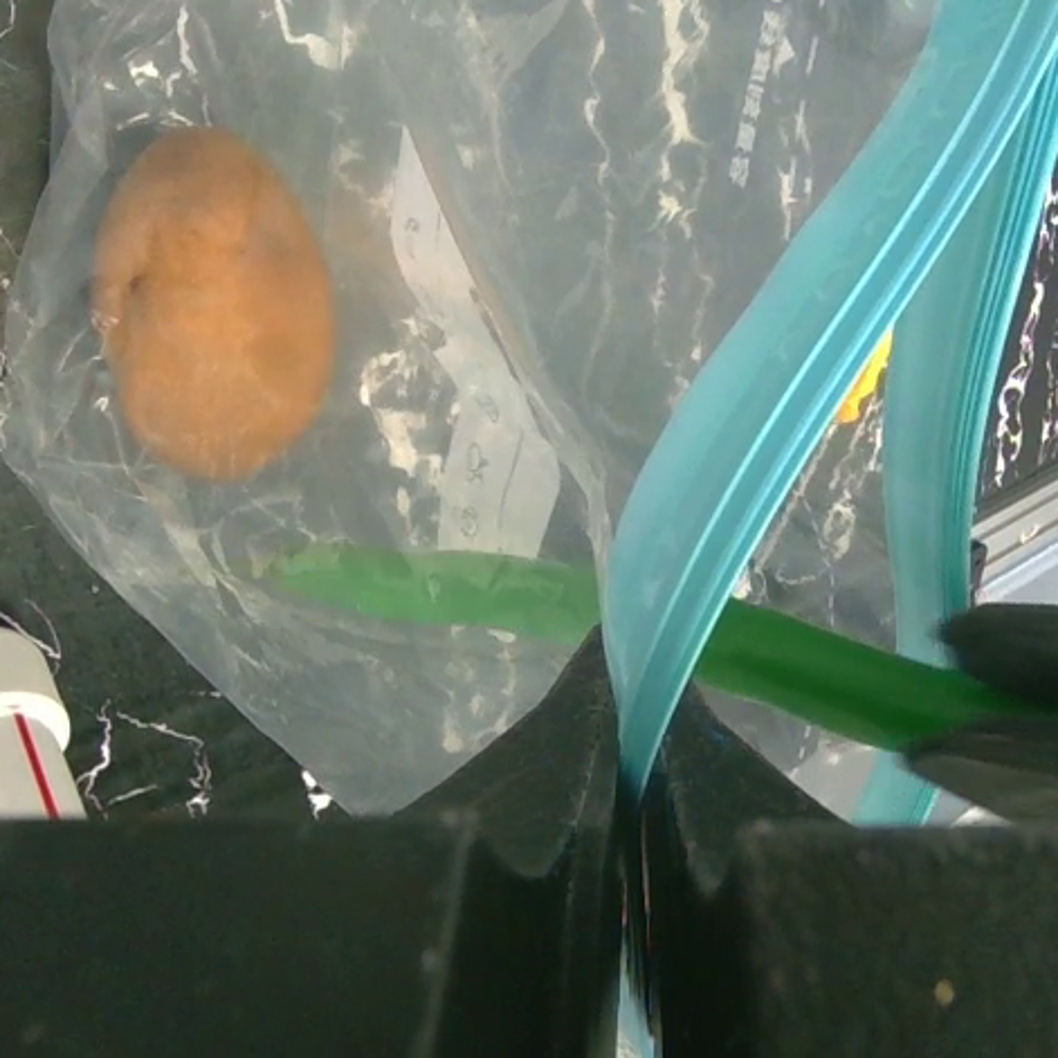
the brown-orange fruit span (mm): 105
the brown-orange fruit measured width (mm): 69
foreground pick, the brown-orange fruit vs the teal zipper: teal zipper
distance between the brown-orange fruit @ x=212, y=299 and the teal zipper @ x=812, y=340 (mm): 235
